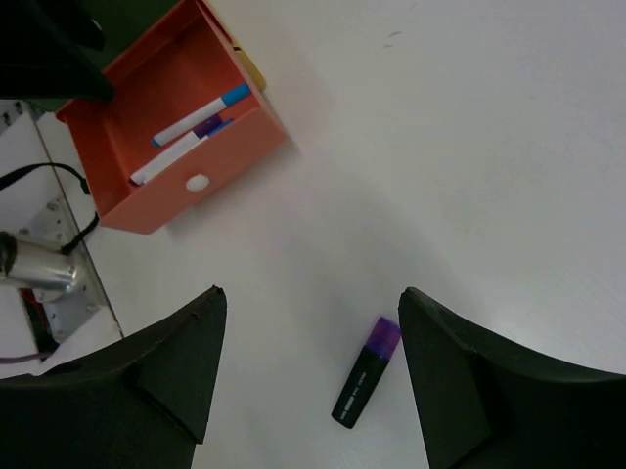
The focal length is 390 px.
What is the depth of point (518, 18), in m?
0.39
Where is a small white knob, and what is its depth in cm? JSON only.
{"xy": [197, 183], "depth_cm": 35.4}
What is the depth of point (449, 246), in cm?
36.3
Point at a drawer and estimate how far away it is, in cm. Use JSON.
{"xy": [181, 65], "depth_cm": 42.7}
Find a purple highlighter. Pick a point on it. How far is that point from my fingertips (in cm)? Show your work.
Where the fingertips would meet: pixel (312, 295), depth ≈ 14.9 cm
Purple highlighter: pixel (375, 357), depth ≈ 34.9 cm
Forward = object depth − fingertip depth = 34.9 − 14.9 = 20.0 cm
Right of the fingertips ≈ 5.3 cm
Down from the fingertips ≈ 8.6 cm
Distance = √(forward² + right² + down²) = √(20.0² + 5.3² + 8.6²) = 22.4 cm
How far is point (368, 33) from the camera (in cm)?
44.9
